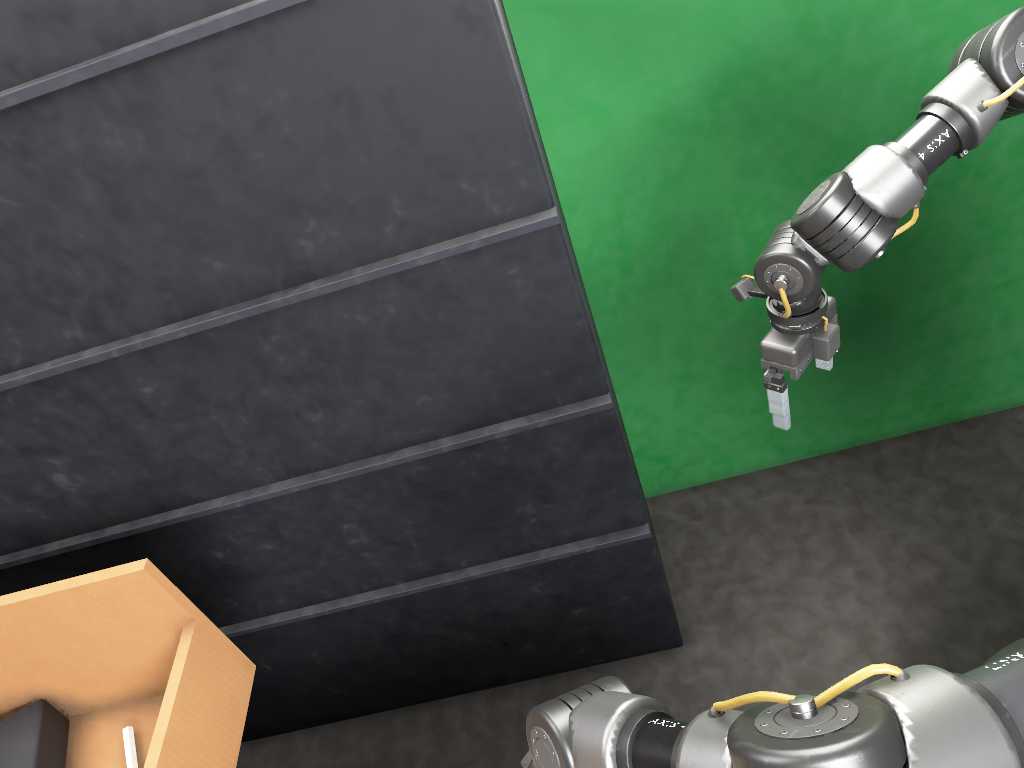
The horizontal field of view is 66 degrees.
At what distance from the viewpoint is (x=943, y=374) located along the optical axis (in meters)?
1.91

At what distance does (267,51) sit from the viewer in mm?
895

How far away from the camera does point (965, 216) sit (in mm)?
1622

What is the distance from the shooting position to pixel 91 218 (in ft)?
3.32

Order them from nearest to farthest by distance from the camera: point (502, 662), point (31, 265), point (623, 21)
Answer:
point (31, 265) < point (623, 21) < point (502, 662)

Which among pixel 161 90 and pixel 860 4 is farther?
pixel 860 4

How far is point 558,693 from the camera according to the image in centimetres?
179.4

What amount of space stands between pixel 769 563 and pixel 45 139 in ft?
5.48

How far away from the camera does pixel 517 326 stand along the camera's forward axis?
1.17 metres

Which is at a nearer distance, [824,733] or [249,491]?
[824,733]

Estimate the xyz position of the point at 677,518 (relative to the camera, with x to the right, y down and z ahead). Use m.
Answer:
(0.433, 0.352, 2.050)

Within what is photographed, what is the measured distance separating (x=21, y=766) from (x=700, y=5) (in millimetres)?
1555

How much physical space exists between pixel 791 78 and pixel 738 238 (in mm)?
327

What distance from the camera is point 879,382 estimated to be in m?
1.91

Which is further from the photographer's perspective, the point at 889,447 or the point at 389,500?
the point at 889,447

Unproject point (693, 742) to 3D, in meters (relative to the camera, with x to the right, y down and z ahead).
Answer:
(0.120, 0.237, 0.518)

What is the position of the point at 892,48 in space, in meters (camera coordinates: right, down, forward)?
(0.674, -0.594, 1.388)

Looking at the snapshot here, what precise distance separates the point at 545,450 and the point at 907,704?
35.30 inches

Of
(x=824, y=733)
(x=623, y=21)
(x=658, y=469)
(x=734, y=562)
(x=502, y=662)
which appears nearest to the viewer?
(x=824, y=733)

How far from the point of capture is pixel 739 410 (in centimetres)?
193.8

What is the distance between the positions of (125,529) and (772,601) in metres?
1.37

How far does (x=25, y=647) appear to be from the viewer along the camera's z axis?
110.5 cm

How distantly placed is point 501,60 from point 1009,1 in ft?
3.31
